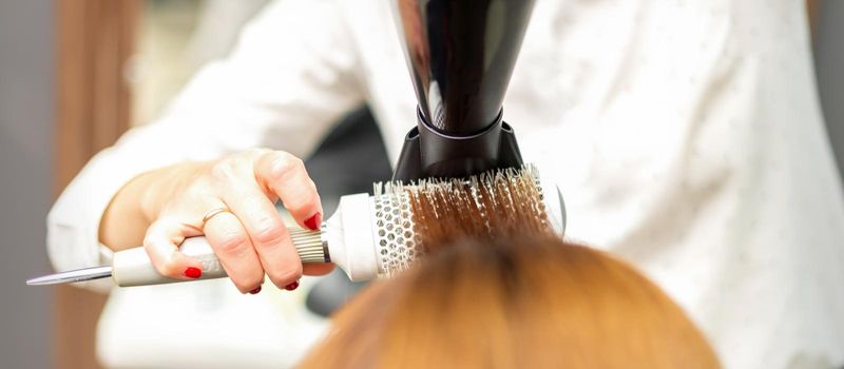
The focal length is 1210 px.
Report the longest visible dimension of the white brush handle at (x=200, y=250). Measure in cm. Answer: Estimated 10.7cm.
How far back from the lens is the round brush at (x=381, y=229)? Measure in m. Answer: It's about 0.585m away.
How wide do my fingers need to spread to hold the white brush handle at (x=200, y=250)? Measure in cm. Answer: About 2.1cm across.
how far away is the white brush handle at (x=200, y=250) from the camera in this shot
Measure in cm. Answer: I'd estimate 62.1cm.
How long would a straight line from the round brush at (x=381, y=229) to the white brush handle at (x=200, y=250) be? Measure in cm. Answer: The distance is about 10.2cm.
